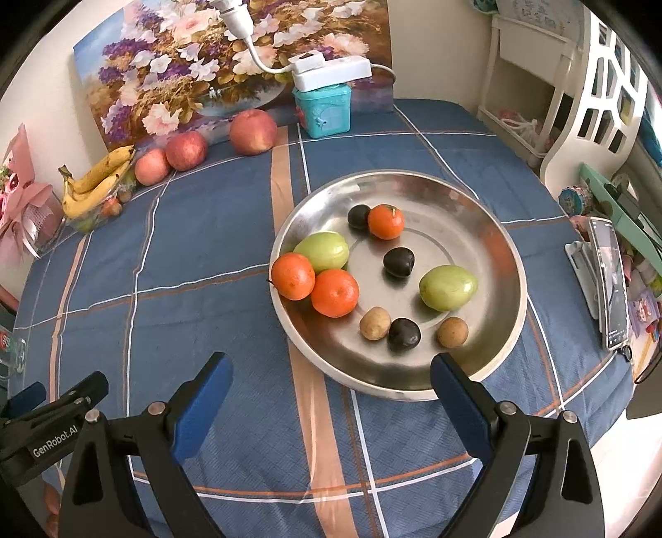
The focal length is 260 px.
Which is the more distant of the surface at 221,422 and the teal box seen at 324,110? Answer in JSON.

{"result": "teal box seen at 324,110"}

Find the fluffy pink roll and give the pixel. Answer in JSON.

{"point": null}

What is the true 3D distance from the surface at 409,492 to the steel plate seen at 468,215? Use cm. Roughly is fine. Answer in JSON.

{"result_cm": 27}

